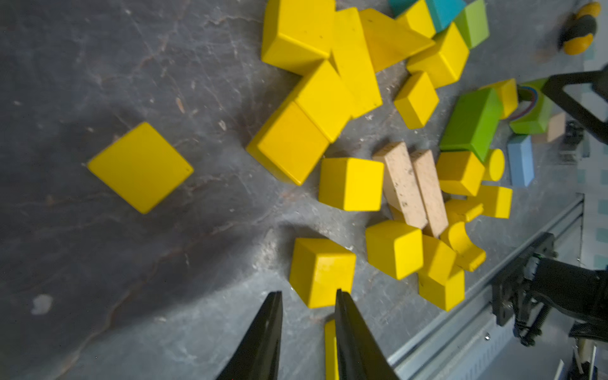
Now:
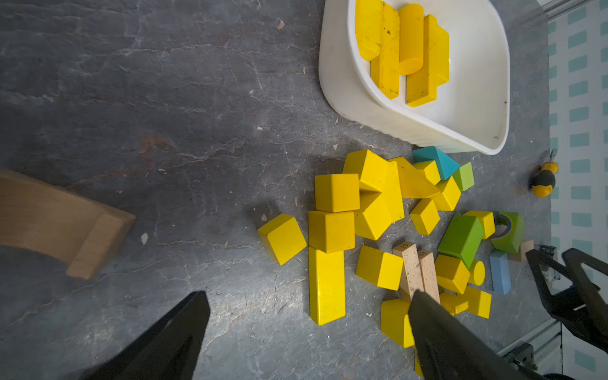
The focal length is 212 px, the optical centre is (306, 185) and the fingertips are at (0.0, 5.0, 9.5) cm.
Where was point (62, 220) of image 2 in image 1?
out of view
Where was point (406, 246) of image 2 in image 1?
[390, 148]
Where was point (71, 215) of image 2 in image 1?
out of view
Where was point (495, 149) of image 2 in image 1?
out of view
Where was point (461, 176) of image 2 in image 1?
[468, 22]
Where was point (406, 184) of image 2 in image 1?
[378, 46]
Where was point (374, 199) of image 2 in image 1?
[315, 72]
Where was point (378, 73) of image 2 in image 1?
out of view
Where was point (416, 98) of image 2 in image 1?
out of view
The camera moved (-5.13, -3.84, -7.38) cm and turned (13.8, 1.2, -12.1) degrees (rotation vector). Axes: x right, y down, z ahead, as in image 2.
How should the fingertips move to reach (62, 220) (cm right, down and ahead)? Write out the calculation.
Same point in image 1: out of view, so can't triangulate
Estimated depth: about 11.0 cm
Right of the camera = (x - centre x) * depth / focal length = (62 - 306) * 11.0 / 212 = -12.7 cm
Down from the camera = (y - centre y) * depth / focal length = (220 - 185) * 11.0 / 212 = 1.8 cm
Offset = (right, down, depth) - fingertips = (-12.7, 1.8, 11.0) - (0.0, 5.0, 9.5) = (-12.7, -3.2, 1.5) cm
If I closed now, would that point be between the fingertips? no
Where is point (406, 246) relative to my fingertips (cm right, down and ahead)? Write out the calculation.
Same point in image 1: (390, 148)
Lens distortion: small, but non-square pixels can throw off triangulation
Estimated depth: about 24.1 cm
Right of the camera: about 11.4 cm
Down from the camera: about 6.6 cm
Offset = (right, down, depth) - fingertips = (11.4, 6.6, 24.1) - (0.0, 5.0, 9.5) = (11.4, 1.6, 14.6) cm
If I closed now, would that point be between the fingertips? no
